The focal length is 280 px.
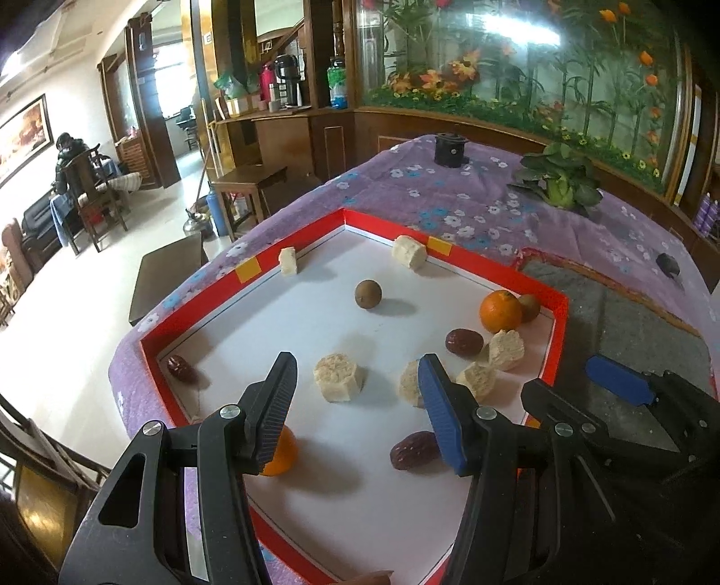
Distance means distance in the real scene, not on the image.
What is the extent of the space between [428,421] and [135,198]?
4.11 m

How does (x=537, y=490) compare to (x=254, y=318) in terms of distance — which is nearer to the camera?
(x=537, y=490)

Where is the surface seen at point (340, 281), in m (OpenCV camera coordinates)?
(-0.015, -0.011, 0.253)

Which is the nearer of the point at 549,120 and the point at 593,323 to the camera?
the point at 593,323

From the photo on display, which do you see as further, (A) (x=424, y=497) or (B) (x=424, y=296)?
(B) (x=424, y=296)

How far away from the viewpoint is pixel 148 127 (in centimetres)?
212.7

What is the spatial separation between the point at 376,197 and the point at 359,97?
123.2 cm

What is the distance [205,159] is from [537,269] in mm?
2247

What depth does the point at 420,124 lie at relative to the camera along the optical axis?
3.758ft

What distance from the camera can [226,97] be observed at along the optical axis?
136.4 centimetres

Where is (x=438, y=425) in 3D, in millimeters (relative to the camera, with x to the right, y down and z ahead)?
(28, 45, 85)

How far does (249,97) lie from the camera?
1.42 metres

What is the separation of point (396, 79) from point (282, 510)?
157.4cm

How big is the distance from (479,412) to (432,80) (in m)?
1.45

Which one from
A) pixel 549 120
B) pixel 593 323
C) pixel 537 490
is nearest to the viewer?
pixel 537 490

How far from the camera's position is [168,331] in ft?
0.65

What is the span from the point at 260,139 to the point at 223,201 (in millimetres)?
452

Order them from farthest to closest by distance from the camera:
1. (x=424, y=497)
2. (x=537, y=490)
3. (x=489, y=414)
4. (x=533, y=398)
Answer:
(x=424, y=497) → (x=533, y=398) → (x=489, y=414) → (x=537, y=490)

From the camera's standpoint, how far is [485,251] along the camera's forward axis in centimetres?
29.0

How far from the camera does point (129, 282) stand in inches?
56.39

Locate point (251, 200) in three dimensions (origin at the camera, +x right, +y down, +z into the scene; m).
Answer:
(-0.515, -0.458, 1.237)

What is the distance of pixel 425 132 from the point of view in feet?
3.82

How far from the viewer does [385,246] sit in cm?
29.1
